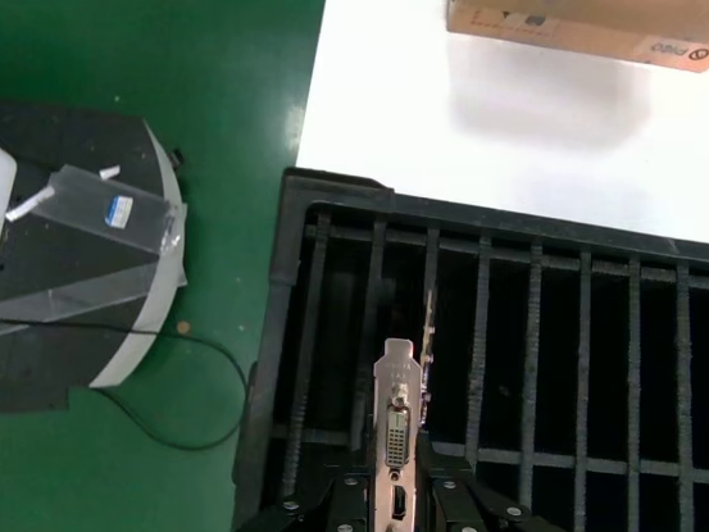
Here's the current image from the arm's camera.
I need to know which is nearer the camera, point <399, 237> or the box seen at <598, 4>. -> point <399, 237>
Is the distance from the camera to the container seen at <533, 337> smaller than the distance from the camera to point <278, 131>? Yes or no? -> yes
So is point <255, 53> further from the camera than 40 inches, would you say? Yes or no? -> yes
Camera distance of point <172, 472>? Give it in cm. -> 103.3 centimeters
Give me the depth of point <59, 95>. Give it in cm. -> 114.6 centimeters
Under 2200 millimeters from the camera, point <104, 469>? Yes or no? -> yes
